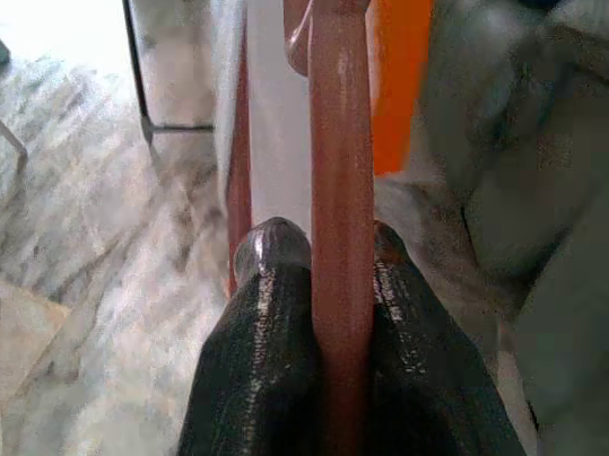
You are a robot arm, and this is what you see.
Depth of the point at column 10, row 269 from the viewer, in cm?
87.3 centimetres
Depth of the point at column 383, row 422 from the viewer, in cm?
5.9 centimetres
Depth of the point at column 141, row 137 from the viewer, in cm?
108.6 centimetres
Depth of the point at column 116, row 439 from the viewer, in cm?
71.0 centimetres
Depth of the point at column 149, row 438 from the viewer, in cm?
71.1 centimetres
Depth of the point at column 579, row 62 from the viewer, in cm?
52.5 centimetres
